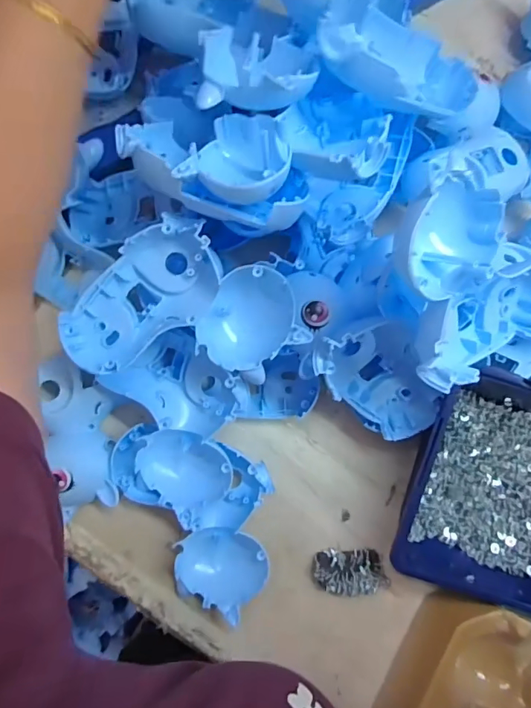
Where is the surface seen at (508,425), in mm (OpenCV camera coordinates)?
(197, 58, 387)

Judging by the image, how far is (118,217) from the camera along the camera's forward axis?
0.400 metres

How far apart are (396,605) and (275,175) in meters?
0.360

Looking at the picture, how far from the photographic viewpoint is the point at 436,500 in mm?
397

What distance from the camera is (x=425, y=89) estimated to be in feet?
1.128

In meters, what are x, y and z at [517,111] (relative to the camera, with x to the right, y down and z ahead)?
(0.205, -0.197, 0.388)

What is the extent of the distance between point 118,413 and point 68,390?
1.85 inches

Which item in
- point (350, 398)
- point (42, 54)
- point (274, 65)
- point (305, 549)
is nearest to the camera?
point (42, 54)

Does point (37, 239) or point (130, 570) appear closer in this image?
point (37, 239)

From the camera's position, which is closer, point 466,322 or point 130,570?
point 466,322

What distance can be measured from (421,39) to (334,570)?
40.3 cm

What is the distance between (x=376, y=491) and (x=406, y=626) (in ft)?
0.379

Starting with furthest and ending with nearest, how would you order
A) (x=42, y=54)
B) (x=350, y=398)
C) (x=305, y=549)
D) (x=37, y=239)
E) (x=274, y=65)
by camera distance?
(x=305, y=549)
(x=350, y=398)
(x=274, y=65)
(x=37, y=239)
(x=42, y=54)

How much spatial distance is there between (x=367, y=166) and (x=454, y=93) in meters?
0.117

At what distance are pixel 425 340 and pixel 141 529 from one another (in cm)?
28.1

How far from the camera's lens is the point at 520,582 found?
1.270ft

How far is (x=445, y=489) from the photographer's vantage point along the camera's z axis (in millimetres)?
399

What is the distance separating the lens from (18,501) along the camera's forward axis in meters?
0.204

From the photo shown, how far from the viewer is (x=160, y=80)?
1.235 ft

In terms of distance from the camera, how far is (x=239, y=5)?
35.7cm

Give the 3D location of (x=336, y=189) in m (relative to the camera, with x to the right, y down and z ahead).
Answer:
(0.053, -0.124, 0.359)

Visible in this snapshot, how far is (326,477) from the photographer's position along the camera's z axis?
41.5cm

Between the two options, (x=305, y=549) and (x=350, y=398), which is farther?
(x=305, y=549)
